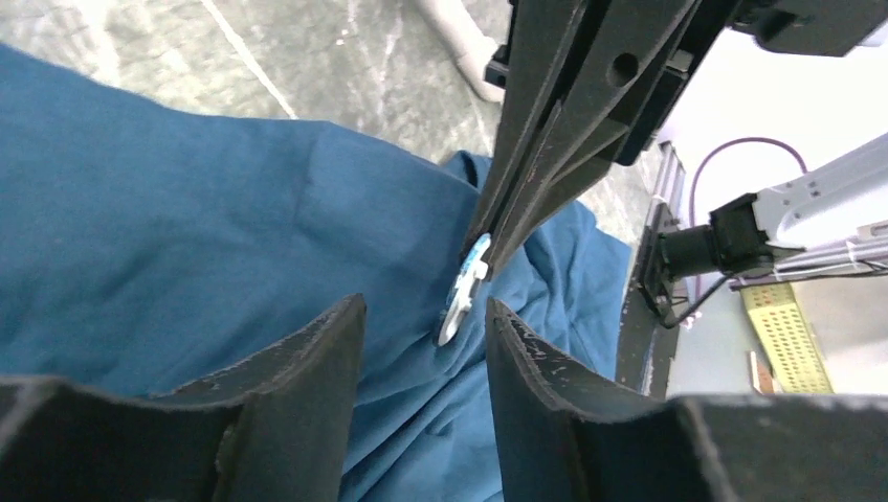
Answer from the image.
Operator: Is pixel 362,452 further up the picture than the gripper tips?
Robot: No
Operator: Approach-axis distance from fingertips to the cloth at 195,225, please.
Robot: About 0.054 meters
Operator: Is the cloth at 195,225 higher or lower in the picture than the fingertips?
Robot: Higher
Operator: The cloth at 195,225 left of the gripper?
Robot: Yes
